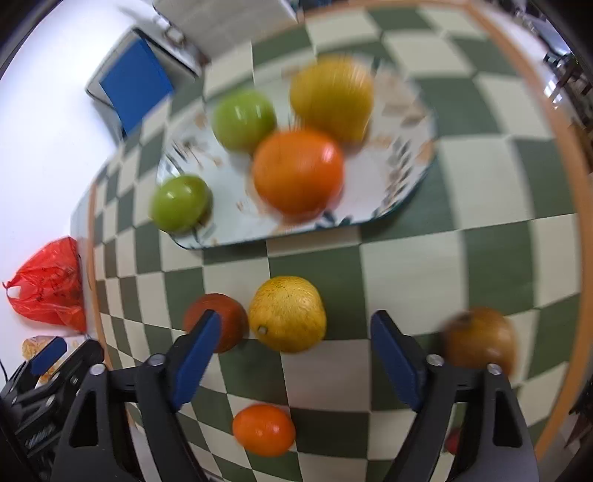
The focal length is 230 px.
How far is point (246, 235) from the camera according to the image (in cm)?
18.2

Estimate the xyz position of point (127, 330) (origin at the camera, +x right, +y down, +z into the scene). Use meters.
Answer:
(-0.304, 0.144, 0.316)

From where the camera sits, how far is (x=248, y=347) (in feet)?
0.693

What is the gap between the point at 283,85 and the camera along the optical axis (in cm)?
17.7

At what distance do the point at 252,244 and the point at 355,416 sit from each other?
7.57 inches

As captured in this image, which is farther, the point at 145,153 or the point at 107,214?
the point at 107,214

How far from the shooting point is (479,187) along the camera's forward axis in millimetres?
133

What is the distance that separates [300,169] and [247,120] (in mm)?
67

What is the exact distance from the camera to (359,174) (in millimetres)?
164

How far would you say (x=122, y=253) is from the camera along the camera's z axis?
1.038 feet

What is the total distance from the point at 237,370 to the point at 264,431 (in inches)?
3.03

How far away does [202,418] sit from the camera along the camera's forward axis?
24.6 centimetres

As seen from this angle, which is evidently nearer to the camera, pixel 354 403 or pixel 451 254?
pixel 451 254

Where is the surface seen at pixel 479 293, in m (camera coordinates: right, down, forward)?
(0.145, 0.033, 0.134)

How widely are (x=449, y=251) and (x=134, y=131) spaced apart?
1.735 feet

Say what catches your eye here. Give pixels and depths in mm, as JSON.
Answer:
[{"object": "yellow citrus", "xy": [287, 313], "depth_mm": 141}, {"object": "brownish fruit", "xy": [480, 339], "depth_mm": 95}, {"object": "plate", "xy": [404, 178], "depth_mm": 140}, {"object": "dark red fruit", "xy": [232, 324], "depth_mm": 180}]

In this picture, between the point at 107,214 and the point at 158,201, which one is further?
the point at 107,214

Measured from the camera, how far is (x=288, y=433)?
163mm
